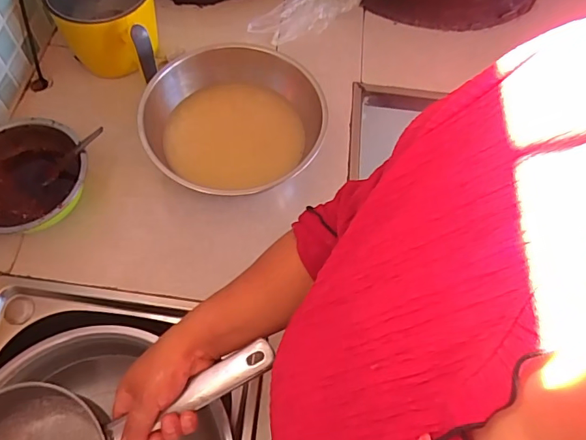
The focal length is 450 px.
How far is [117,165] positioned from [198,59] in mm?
212

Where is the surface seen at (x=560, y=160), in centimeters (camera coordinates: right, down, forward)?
(12.1, -2.7, 21.1)

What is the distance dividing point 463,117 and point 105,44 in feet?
1.986

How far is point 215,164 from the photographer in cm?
63.7

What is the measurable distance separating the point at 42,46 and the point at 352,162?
1.898 ft

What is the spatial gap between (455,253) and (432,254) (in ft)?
0.047

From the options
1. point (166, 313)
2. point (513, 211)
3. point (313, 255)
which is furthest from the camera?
point (166, 313)

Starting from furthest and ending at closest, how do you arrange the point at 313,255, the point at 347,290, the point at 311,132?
the point at 311,132 > the point at 313,255 > the point at 347,290

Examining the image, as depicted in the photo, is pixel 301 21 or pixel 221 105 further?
pixel 301 21

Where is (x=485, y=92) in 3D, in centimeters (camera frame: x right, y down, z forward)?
(10.5, -7.0, 25.0)

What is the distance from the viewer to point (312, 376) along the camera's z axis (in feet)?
0.943

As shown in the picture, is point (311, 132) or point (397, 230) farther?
point (311, 132)

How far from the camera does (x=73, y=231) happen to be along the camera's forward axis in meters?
0.635

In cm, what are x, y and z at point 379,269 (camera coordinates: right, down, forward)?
(5.2, 2.9, 27.5)

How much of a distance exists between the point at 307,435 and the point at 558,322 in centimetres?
16.0

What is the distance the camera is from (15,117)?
678mm

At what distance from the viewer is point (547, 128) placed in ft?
0.717

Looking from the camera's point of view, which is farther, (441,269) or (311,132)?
(311,132)

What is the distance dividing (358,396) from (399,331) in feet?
0.148

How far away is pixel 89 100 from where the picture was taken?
2.420ft

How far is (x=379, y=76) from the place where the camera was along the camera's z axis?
0.785 metres

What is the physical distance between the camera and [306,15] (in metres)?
0.770

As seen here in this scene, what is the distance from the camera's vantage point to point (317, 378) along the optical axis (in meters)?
0.284
